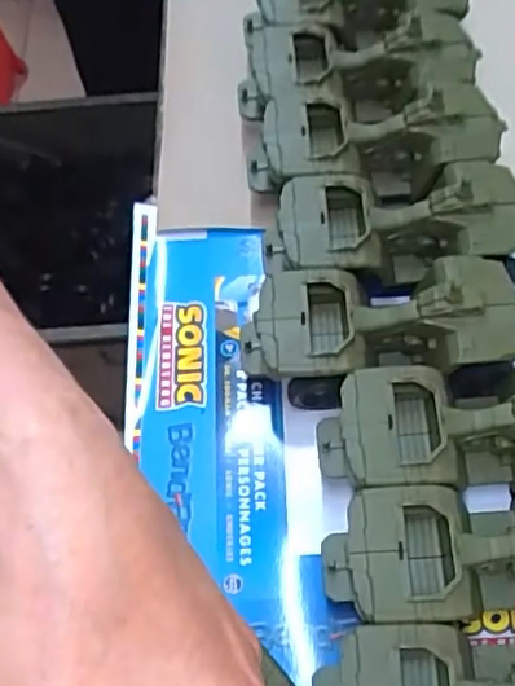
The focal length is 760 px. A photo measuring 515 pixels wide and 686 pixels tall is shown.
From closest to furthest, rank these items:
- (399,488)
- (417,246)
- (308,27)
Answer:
(399,488) → (417,246) → (308,27)

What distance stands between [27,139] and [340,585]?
3.454 ft

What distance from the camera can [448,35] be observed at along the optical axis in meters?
0.621

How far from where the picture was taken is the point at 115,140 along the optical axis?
126.3cm

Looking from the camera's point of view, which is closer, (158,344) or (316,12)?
(158,344)

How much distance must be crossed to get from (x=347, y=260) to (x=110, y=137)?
840 mm

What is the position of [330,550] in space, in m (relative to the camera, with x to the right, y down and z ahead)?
(0.046, 0.130, 0.466)

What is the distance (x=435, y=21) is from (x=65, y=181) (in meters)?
0.825

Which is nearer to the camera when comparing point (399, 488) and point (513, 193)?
point (399, 488)

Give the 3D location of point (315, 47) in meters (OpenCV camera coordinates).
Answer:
(0.048, -0.241, 0.643)

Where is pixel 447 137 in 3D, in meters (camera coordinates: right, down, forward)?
(0.139, -0.149, 0.563)

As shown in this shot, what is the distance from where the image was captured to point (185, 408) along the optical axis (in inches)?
21.78

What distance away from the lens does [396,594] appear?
41.5 centimetres

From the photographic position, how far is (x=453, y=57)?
60.9cm

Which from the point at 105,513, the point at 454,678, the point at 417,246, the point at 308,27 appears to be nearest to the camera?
the point at 105,513

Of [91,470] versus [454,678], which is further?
[454,678]

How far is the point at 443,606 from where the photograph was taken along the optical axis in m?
0.410

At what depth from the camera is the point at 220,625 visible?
192 millimetres

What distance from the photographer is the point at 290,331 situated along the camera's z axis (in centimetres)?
50.0

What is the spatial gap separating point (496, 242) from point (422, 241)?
0.173 feet

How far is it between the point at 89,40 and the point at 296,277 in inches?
47.10

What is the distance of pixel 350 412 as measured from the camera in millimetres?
474

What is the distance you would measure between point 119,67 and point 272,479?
4.133ft
